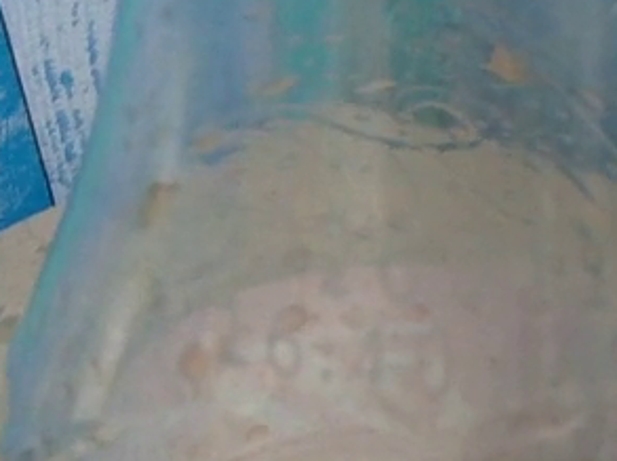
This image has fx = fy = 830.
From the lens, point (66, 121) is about 19.9 inches away.
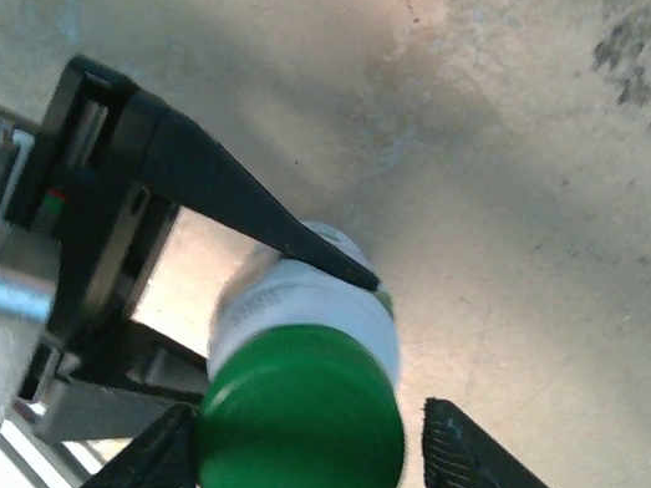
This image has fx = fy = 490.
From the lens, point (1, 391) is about 2.6 inches away.
